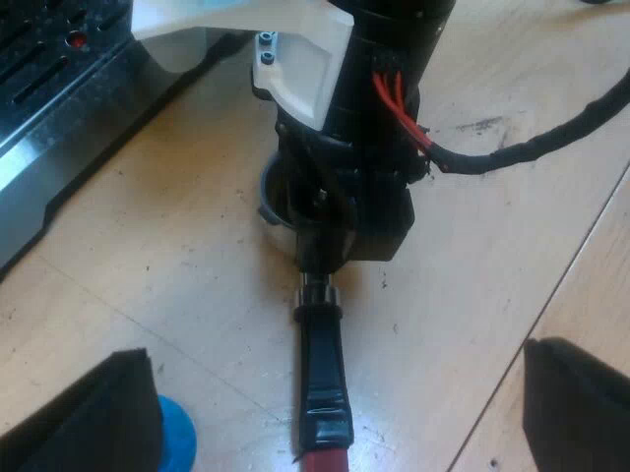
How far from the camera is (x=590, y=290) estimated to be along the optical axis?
0.351m

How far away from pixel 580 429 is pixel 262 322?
23.7 cm

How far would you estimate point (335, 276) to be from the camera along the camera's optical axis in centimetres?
33.8

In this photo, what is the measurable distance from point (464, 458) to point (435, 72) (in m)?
0.247

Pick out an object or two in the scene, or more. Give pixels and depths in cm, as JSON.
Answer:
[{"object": "metal holder", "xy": [320, 339], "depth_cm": 29.7}, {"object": "round blue tamper", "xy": [179, 433], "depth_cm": 28.2}, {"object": "black-and-steel espresso machine", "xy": [59, 98], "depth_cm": 30.1}, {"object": "pale wooden table", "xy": [148, 256], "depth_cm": 33.1}]

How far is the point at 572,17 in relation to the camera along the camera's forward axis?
17.25 inches

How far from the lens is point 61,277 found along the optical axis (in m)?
0.321

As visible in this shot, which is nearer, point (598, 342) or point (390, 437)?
point (390, 437)

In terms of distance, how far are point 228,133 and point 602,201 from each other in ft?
0.778

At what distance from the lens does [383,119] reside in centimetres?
21.9

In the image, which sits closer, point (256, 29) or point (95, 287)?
point (256, 29)

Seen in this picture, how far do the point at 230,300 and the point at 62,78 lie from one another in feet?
0.467

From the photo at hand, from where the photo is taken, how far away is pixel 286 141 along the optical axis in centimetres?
24.9

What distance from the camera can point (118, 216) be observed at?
33.8 cm

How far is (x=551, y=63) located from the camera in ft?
1.371

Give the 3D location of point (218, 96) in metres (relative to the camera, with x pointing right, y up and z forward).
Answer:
(-0.066, 0.098, 0.378)

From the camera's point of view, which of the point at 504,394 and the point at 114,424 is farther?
the point at 504,394

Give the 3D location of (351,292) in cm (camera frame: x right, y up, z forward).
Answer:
(1.6, -2.3, 33.5)
